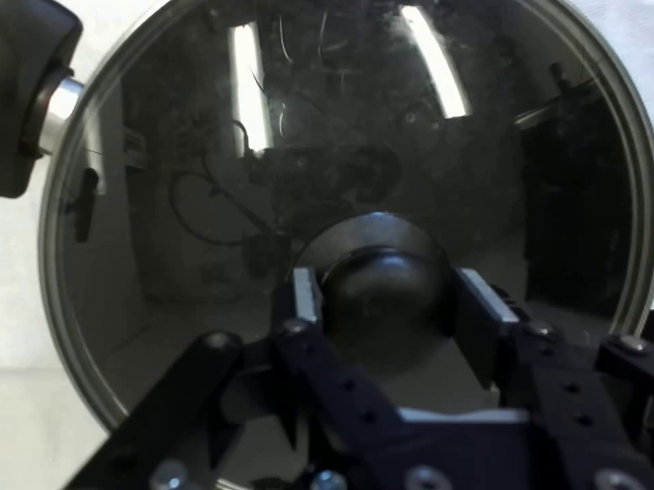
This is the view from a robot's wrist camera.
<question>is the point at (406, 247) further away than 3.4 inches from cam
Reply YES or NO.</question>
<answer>YES</answer>
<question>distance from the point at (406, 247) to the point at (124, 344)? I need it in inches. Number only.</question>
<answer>5.0</answer>
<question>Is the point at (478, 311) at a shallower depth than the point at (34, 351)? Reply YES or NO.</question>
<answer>YES</answer>
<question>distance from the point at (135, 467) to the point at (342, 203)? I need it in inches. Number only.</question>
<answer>5.6</answer>
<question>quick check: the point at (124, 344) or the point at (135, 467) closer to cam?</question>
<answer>point at (135, 467)</answer>
